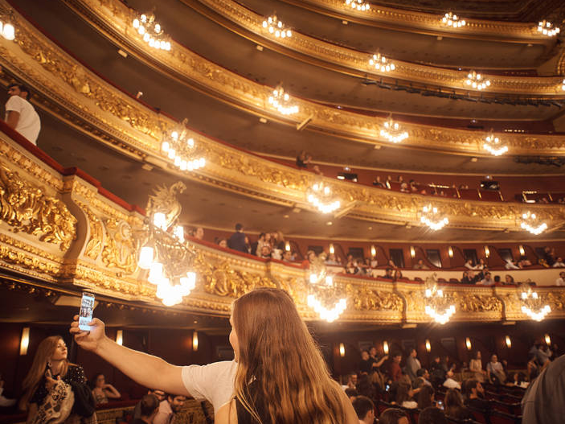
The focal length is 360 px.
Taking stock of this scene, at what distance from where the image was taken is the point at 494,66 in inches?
824

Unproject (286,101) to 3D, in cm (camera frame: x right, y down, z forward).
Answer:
(13, -358, 1179)

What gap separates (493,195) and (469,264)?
4821mm

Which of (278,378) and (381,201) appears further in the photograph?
(381,201)

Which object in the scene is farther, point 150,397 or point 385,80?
point 385,80

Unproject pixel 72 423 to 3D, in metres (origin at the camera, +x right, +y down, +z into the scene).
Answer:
(-1.53, 1.54, 2.62)

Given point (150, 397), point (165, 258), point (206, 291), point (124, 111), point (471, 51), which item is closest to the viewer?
point (150, 397)

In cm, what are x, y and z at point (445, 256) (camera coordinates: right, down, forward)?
(690, 187, 1526)

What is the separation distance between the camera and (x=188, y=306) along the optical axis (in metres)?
5.67

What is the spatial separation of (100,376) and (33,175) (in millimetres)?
3381

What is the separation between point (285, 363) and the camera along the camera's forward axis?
107 centimetres

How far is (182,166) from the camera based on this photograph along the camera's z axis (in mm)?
7853

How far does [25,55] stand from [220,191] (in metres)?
4.92

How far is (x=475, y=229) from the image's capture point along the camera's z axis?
1487cm

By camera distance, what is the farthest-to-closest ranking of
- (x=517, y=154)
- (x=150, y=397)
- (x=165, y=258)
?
1. (x=517, y=154)
2. (x=165, y=258)
3. (x=150, y=397)

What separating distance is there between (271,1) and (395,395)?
15875 millimetres

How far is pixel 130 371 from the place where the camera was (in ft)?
4.39

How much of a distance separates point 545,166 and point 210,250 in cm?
1849

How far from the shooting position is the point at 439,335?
41.7ft

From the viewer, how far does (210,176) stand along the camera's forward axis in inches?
361

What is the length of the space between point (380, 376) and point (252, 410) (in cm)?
812

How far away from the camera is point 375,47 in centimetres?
1860

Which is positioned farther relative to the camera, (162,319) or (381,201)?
(381,201)
